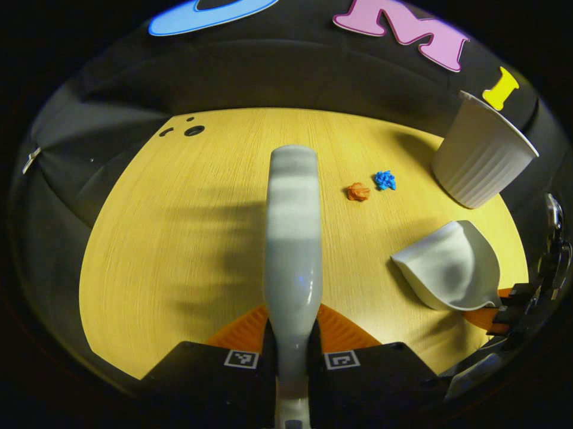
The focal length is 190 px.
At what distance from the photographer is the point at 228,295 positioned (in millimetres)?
199

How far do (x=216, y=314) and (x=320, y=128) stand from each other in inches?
18.30

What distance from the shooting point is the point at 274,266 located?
0.330 ft

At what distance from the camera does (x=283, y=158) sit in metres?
0.128

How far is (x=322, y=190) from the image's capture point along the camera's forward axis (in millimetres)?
302

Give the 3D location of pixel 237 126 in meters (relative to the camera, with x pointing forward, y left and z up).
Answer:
(0.402, 0.118, 0.241)

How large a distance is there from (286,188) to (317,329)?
100mm

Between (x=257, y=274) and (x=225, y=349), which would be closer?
(x=225, y=349)

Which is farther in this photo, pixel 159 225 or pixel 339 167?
pixel 339 167

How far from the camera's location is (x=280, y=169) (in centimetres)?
12.4

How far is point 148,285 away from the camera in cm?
19.2

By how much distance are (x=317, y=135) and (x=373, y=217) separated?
24.6 cm

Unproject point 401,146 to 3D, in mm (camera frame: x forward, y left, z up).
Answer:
(412, -305, 210)

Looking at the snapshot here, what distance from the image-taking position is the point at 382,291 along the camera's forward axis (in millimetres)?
212

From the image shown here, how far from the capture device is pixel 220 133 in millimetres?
381

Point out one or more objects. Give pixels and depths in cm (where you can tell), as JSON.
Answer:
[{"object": "orange scrap", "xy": [359, 191], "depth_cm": 27.9}, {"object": "garbage bin", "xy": [482, 158]}, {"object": "blue scrap", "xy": [385, 180], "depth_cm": 30.8}, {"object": "broom", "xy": [292, 239], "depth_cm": 10.5}, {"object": "desktop", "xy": [180, 239], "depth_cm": 23.5}]

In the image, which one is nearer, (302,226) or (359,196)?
(302,226)

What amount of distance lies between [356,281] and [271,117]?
17.87 inches
